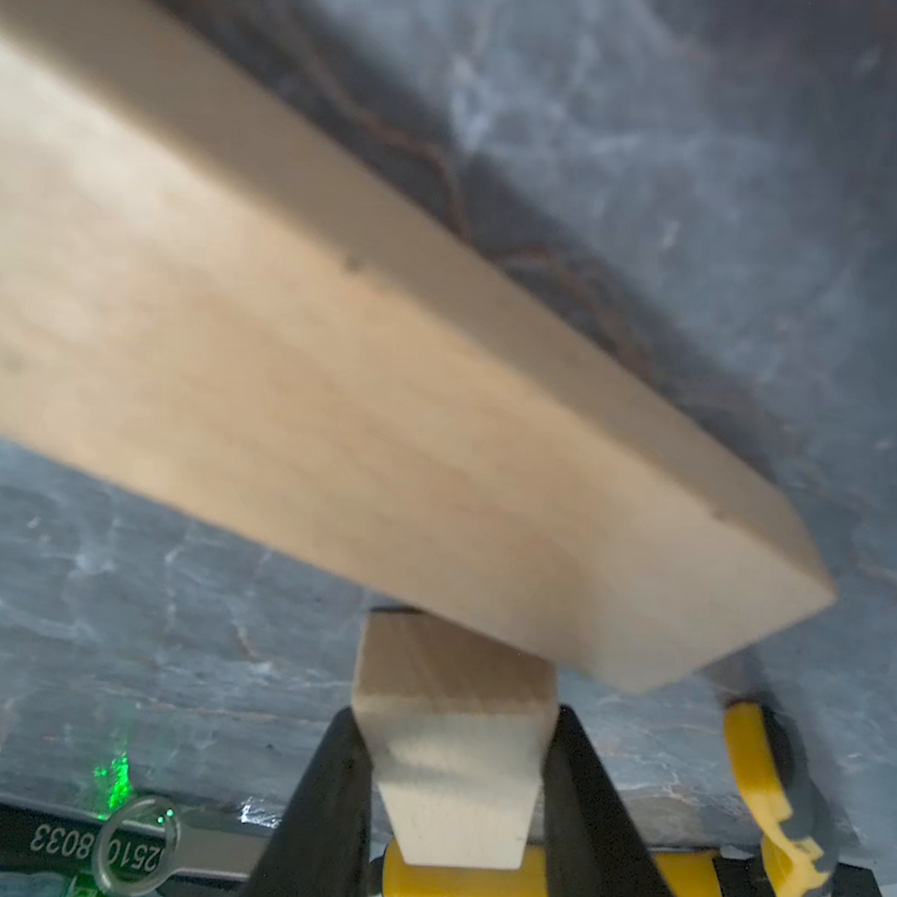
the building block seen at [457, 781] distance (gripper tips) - 0.004m.
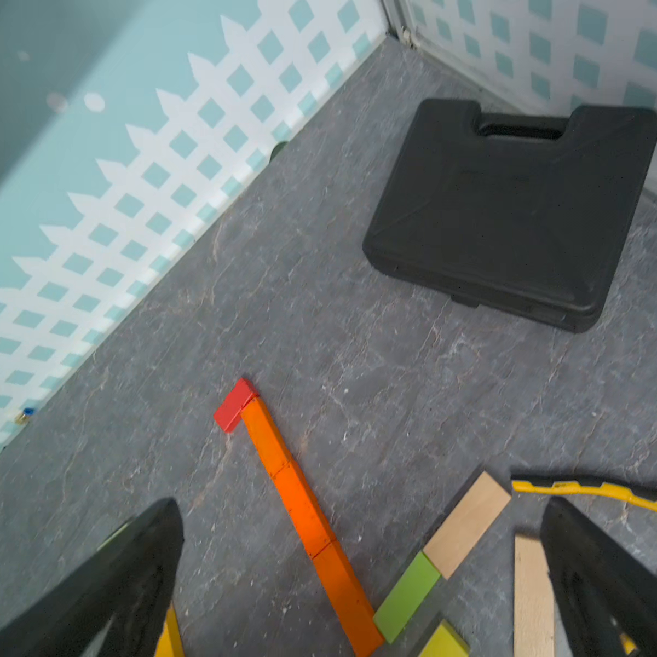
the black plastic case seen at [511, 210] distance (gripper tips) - 0.321m.
